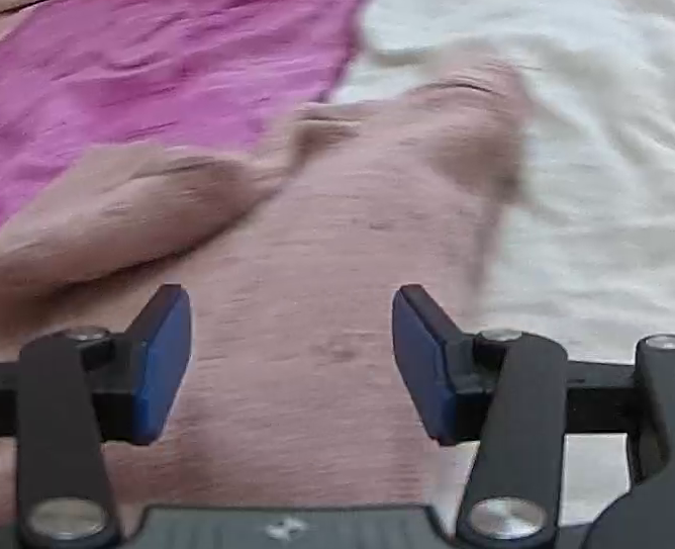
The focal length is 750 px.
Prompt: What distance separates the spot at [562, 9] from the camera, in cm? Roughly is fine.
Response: 37 cm

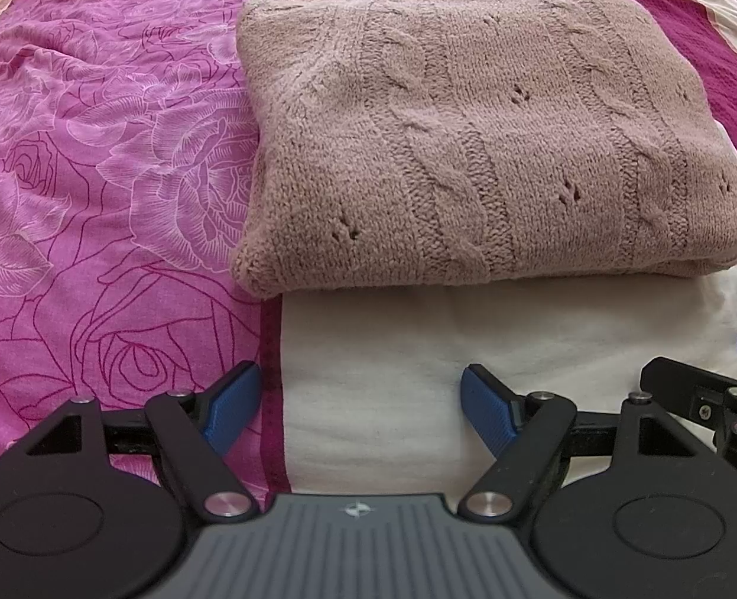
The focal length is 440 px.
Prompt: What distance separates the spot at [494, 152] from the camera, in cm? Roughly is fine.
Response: 14 cm

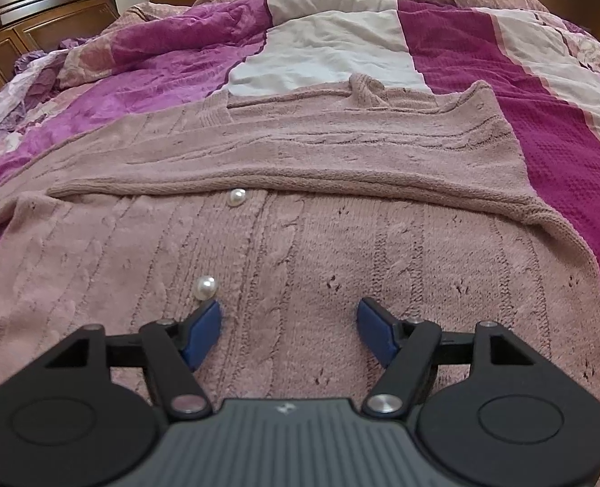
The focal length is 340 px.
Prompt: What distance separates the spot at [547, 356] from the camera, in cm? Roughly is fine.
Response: 12 cm

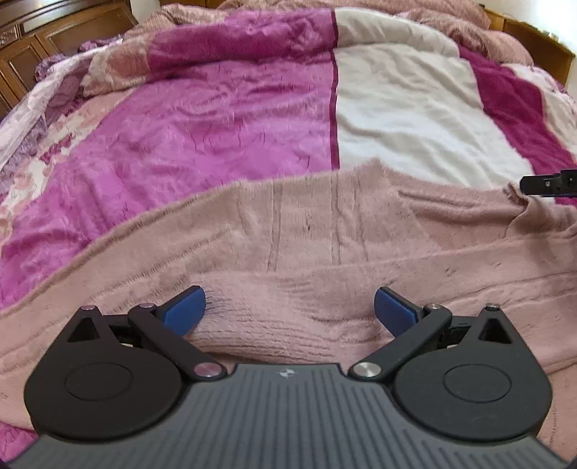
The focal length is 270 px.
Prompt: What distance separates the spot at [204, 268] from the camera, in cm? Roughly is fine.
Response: 18 cm

